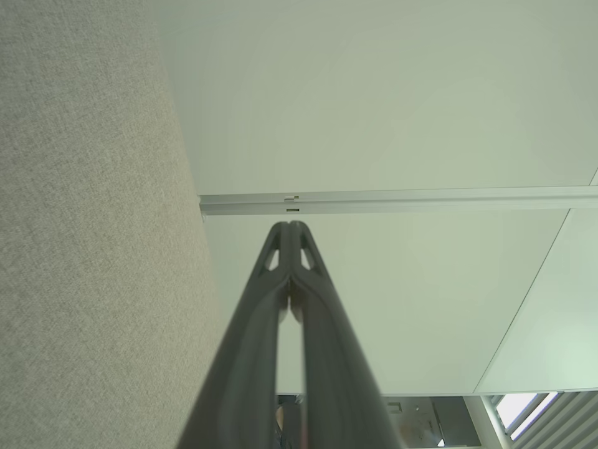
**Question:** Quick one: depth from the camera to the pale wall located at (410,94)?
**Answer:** roughly 636 mm

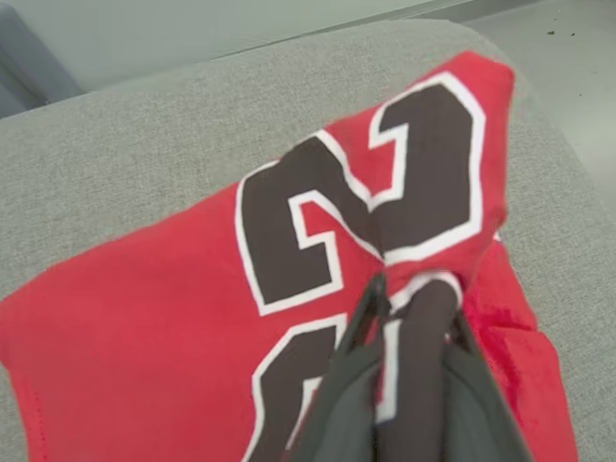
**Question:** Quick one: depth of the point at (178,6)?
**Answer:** roughly 612 mm

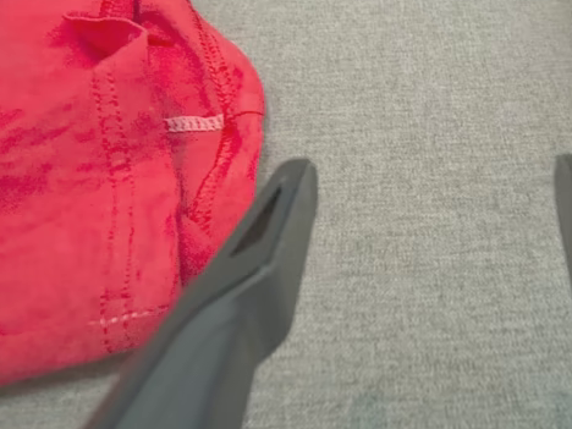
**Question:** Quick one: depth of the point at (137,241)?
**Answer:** roughly 170 mm

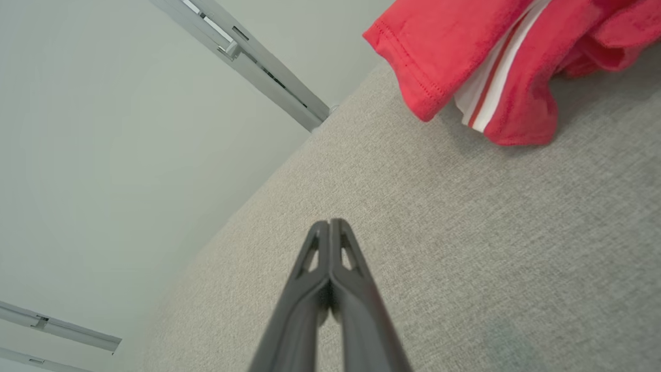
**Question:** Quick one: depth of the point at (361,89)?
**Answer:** roughly 387 mm

